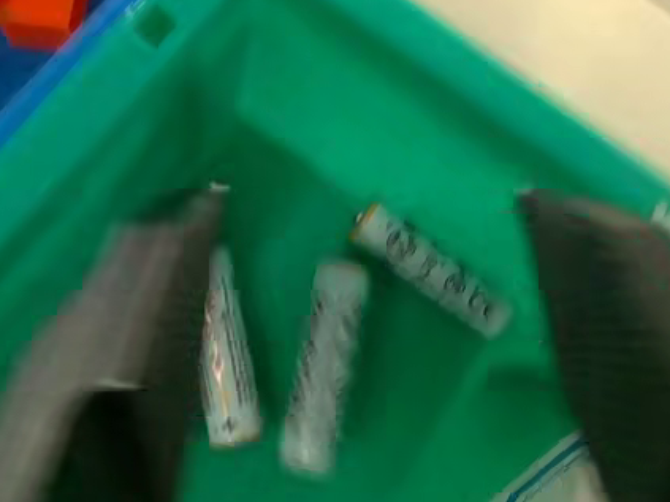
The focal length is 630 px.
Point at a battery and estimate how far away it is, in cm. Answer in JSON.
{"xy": [441, 277], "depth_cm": 17.7}
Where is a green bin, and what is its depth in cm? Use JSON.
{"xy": [374, 76], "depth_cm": 13.1}
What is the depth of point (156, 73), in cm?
11.6
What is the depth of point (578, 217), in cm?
8.2
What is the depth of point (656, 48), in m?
0.21
